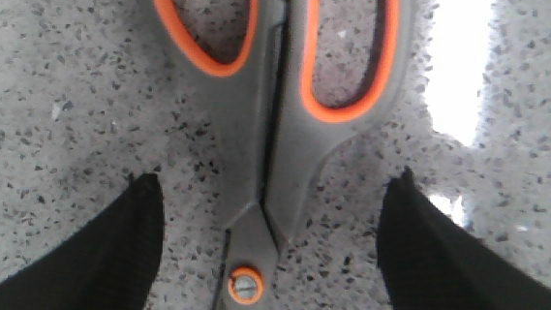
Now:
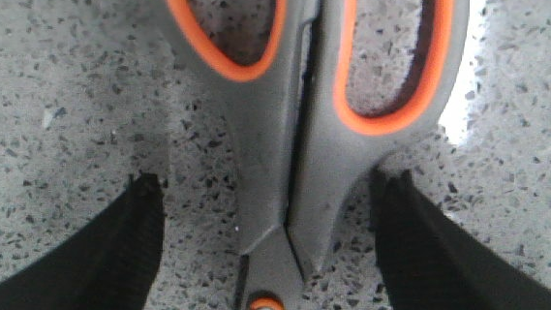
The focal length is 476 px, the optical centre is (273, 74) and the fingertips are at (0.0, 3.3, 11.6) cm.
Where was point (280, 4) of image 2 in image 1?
[253, 10]
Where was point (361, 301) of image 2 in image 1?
[331, 272]
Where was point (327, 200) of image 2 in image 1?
[296, 181]
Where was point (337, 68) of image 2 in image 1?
[302, 64]
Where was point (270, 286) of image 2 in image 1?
[249, 256]
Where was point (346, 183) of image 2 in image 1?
[312, 165]
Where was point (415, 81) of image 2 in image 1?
[372, 76]
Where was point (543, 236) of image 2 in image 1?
[491, 214]
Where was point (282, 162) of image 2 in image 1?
[257, 147]
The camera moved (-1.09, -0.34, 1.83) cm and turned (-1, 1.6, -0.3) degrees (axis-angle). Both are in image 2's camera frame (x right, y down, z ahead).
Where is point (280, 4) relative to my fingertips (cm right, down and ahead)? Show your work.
Match in image 1: (253, 10)
Lens distortion: small
Corrected for the turn = (253, 10) rotated by (1, -1.6, 0.3) degrees = (240, 1)
Disparity in x = 240 - 280 = -40 px
Pixels from centre = 240 - 273 = -33 px
Depth = (focal length · move right - pixels from centre · move ahead) / disparity = (476 · (-1.09) - (-33) · 1.83) / (-40) = (-518.84 - (-60.39)) / (-40) = -458.45 / (-40) = 11.5 cm
Right of the camera = (x - centre x) · depth / focal length = (280 - 273) · 11.5 / 476 = 0.2 cm
Down from the camera = (y - centre y) · depth / focal length = (4 - 74) · 11.5 / 476 = -1.7 cm
Offset = (right, down, depth) - fingertips = (0.2, -1.7, 11.5) - (0.0, 3.3, 11.6) = (0.2, -5.0, -0.1) cm
Between the fingers? no
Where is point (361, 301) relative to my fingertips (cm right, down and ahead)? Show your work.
Match in image 1: (331, 272)
Lens distortion: small
Corrected for the turn = (331, 272) rotated by (1, -1.6, 0.3) degrees = (316, 262)
Disparity in x = 316 - 361 = -45 px
Pixels from centre = 316 - 273 = 43 px
Depth = (focal length · move right - pixels from centre · move ahead) / disparity = (476 · (-1.09) - 43 · 1.83) / (-45) = (-518.84 - 78.69) / (-45) = -597.53 / (-45) = 13.3 cm
Right of the camera = (x - centre x) · depth / focal length = (361 - 273) · 13.3 / 476 = 2.5 cm
Down from the camera = (y - centre y) · depth / focal length = (301 - 74) · 13.3 / 476 = 6.3 cm
Offset = (right, down, depth) - fingertips = (2.5, 6.3, 13.3) - (0.0, 3.3, 11.6) = (2.5, 3.0, 1.7) cm
Between the fingers? no
